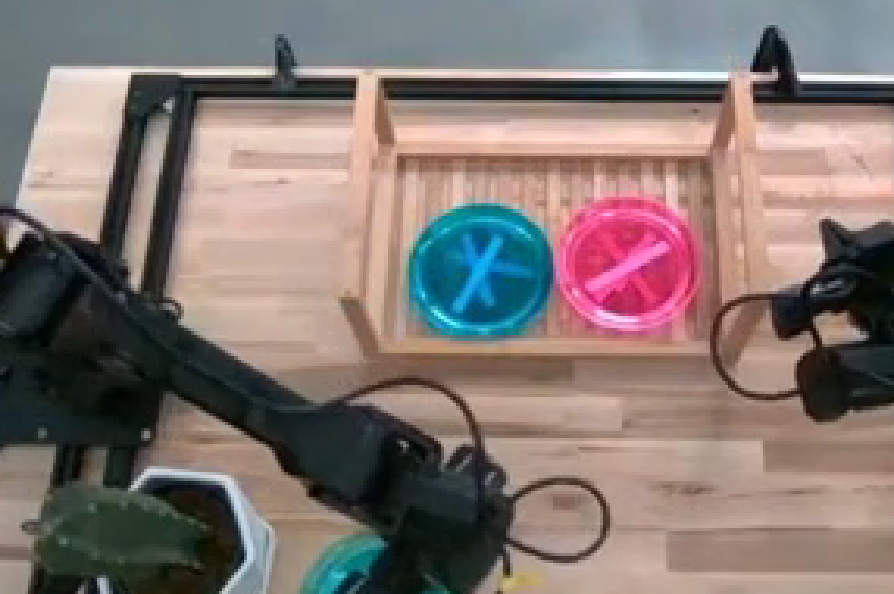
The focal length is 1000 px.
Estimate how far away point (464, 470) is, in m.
0.91
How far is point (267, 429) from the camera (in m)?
0.71
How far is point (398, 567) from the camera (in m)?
0.88
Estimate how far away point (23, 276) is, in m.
0.67
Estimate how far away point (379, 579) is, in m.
0.87
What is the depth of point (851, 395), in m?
0.80
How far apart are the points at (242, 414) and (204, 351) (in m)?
0.05
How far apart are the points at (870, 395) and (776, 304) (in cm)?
12.2
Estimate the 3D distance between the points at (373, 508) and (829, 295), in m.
0.45
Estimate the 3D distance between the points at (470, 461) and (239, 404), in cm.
27.6
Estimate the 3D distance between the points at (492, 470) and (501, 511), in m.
0.12
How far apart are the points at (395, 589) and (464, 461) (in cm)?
12.6
